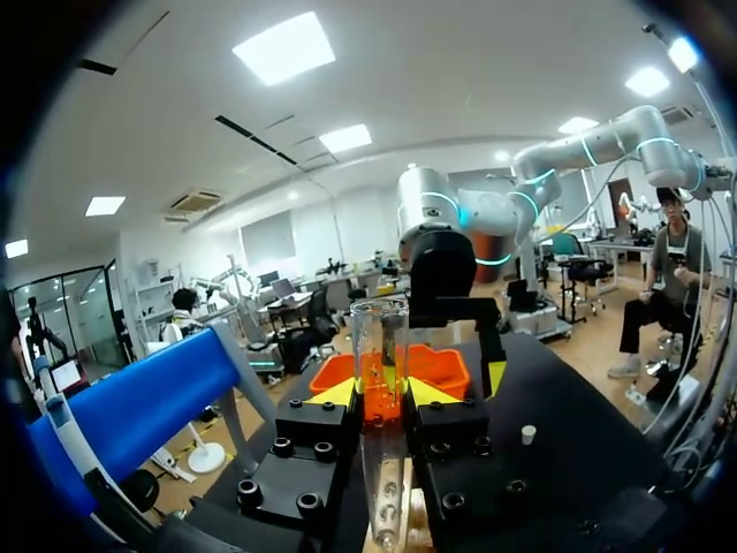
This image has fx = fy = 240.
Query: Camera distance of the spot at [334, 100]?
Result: Around 183.7 cm
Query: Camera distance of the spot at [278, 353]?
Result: Around 241.8 cm
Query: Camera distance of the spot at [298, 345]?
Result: Around 224.8 cm
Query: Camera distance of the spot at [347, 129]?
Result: Around 242.7 cm
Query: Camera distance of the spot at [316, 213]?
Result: Around 513.9 cm
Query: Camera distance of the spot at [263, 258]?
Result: Around 549.2 cm
